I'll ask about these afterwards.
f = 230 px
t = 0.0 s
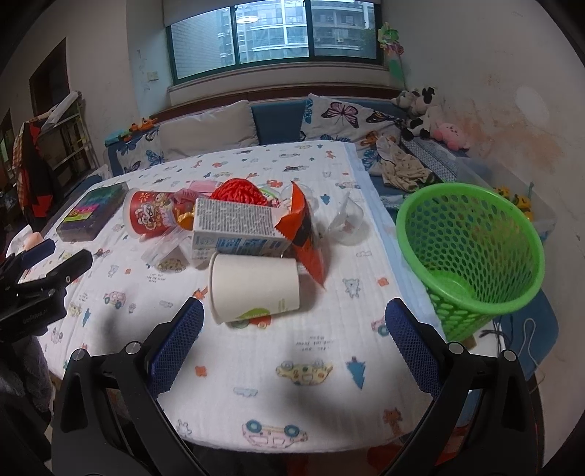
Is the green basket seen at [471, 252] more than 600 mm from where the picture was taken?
no
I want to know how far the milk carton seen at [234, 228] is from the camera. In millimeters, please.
around 214 mm
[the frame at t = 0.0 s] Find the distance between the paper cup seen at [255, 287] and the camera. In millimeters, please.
around 197 mm
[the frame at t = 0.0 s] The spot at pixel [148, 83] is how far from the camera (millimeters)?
around 1237 mm
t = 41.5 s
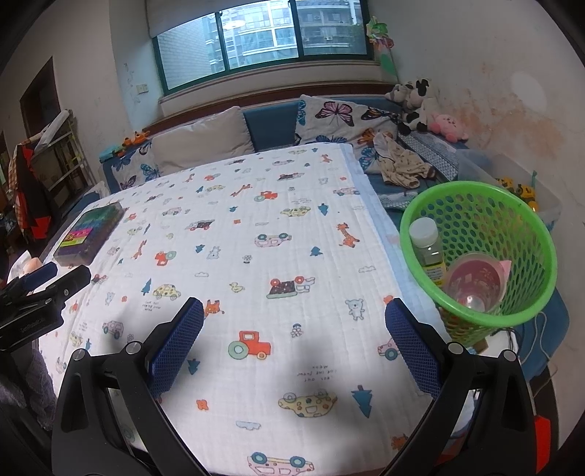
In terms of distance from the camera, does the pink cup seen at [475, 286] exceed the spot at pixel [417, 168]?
no
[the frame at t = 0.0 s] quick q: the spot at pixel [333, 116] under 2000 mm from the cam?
yes
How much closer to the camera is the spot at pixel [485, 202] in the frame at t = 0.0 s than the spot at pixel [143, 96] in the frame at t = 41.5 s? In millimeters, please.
998 mm
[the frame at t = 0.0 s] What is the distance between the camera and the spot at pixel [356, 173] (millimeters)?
around 461 mm
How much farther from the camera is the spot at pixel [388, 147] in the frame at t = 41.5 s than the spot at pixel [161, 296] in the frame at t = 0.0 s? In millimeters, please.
782 mm
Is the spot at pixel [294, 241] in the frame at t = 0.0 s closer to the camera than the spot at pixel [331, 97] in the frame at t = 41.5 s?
yes
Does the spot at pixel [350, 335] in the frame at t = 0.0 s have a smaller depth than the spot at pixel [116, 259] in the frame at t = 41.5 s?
yes
